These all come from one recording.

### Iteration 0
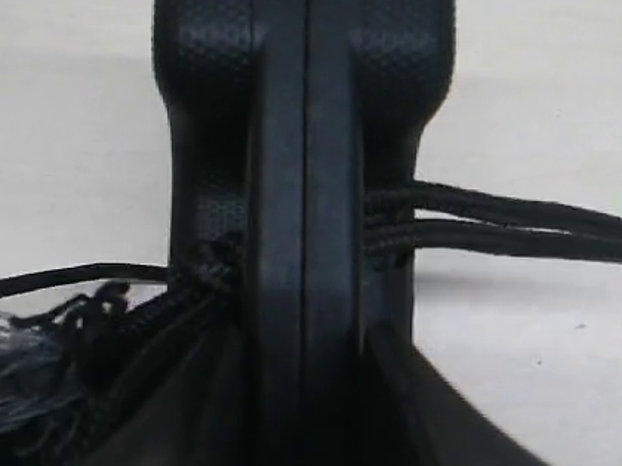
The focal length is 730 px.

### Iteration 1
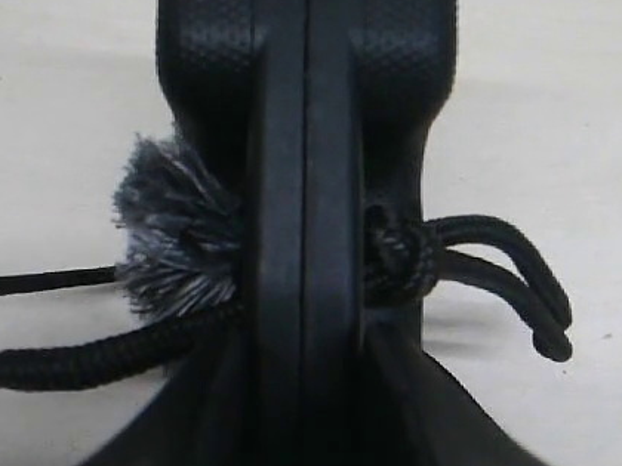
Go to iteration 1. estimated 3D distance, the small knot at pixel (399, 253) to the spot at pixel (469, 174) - 226 millimetres.
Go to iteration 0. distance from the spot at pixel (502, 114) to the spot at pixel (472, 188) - 42 millimetres.

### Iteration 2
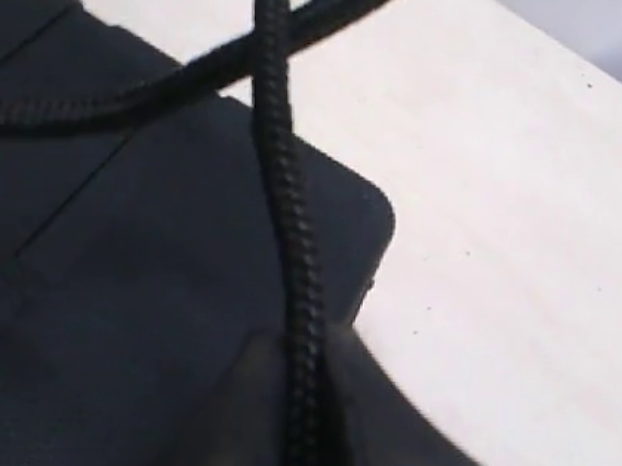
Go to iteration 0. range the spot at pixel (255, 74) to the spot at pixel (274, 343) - 43 millimetres.

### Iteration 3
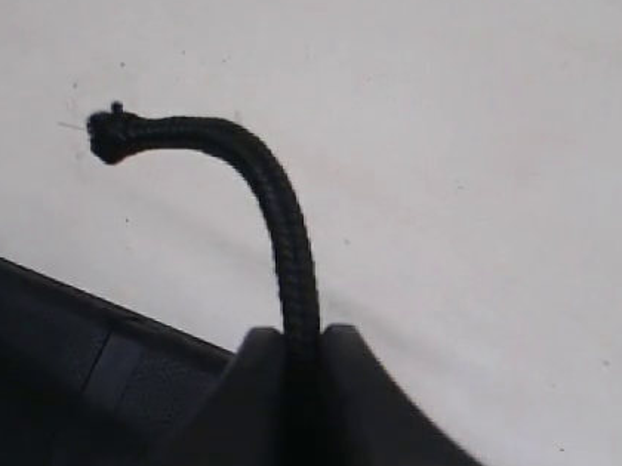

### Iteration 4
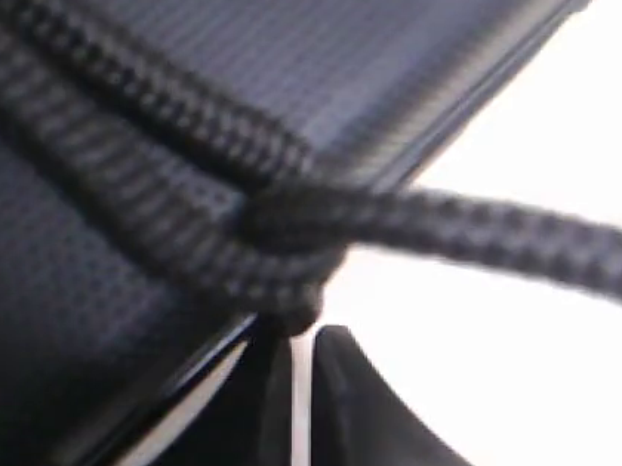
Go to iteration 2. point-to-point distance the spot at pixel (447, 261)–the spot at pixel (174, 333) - 149 millimetres.
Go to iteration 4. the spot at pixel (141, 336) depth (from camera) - 88 millimetres.
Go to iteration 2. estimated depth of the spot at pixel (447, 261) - 290 millimetres.
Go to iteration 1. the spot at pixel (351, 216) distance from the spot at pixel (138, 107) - 265 millimetres.
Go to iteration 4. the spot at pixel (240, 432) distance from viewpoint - 83 millimetres.
